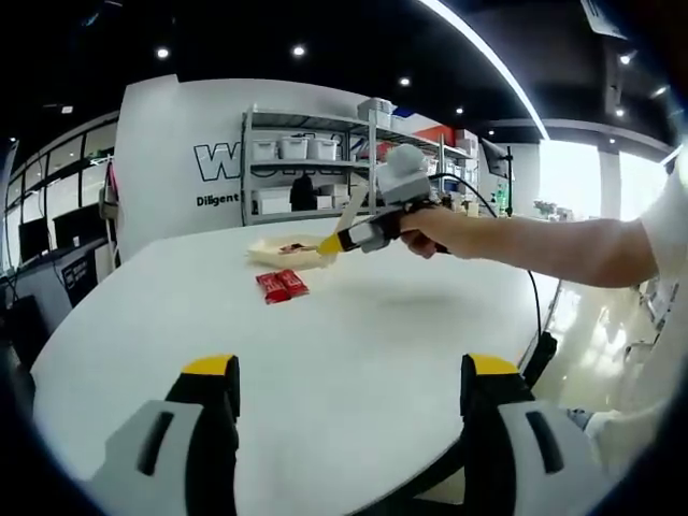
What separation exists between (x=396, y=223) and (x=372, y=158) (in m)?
2.55

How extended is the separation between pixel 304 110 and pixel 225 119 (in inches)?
41.38

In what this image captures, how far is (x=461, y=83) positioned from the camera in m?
2.49

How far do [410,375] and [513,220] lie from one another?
228mm

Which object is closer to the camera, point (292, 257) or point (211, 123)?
point (292, 257)

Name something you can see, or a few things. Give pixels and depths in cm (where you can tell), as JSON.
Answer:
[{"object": "round white table", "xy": [355, 332], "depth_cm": 26.6}, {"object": "container", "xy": [285, 253]}, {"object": "black cable", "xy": [539, 317]}, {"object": "red packets", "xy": [282, 286], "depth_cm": 35.9}]

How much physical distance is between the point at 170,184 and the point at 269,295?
2528 millimetres

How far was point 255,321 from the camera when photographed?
284mm

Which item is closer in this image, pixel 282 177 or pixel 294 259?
pixel 294 259

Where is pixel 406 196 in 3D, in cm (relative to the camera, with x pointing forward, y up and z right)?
(29.6, 8.7, 8.0)

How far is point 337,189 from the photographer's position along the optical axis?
9.755 ft

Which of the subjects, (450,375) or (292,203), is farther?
(292,203)

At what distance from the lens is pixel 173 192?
73.93 inches

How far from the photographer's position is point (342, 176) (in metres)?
3.18

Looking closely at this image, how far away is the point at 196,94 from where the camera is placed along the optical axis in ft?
5.51

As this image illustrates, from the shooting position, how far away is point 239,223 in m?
2.42

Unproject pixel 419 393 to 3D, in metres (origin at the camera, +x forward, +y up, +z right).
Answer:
(0.167, -0.118, 0.062)

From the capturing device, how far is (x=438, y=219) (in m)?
0.28
